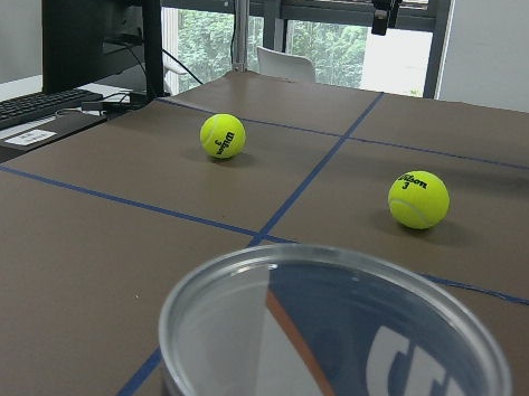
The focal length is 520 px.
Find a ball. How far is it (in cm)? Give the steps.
Location: (417, 194)
Endpoints: (388, 199), (449, 199)
Span in pixels = 449 - 388 = 61 px
True span ≈ 6.8 cm
Depth = focal length · true span / span in pixels = 520 · 6.8 / 61 = 58.0 cm
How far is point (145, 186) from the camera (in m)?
0.682
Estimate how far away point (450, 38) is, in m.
2.270
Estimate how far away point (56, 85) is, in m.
0.947
